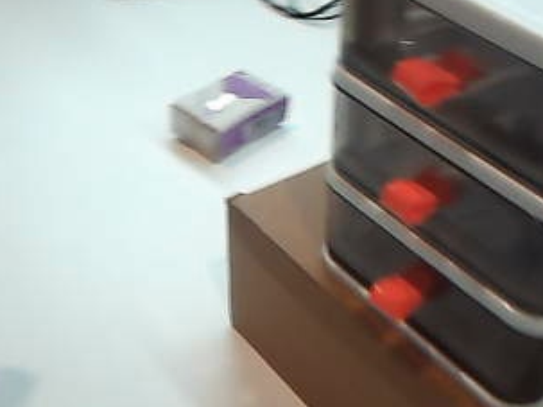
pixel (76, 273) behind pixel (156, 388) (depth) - 7.4 centimetres
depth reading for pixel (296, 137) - 63.5 centimetres
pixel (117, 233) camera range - 54.7 centimetres
